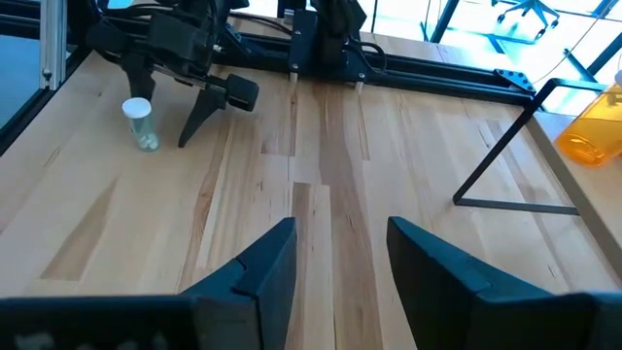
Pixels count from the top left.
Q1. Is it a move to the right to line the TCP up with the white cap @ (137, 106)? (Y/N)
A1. N

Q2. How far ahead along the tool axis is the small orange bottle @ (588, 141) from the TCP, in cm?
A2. I'd say 14 cm.

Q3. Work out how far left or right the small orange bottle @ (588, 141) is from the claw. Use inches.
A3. 8 in to the right, roughly.

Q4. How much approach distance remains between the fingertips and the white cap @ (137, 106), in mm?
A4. Approximately 238 mm.

